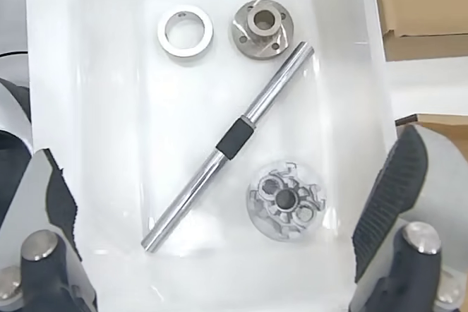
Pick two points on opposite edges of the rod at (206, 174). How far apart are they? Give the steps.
Real size ~ 22.9 cm
Endpoints: (146, 251), (308, 44)
Apparent size = sqrt((308 - 146)**2 + (251 - 44)**2) = 263 px
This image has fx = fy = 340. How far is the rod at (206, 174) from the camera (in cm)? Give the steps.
Distance = focal length * real size / apparent size = 340 * 22.9 / 263 = 29.6 cm
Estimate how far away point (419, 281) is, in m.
0.068
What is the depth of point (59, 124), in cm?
30.4
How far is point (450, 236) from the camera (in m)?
0.076
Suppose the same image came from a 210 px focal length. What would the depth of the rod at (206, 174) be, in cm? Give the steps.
Distance = focal length * real size / apparent size = 210 * 22.9 / 263 = 18.3 cm
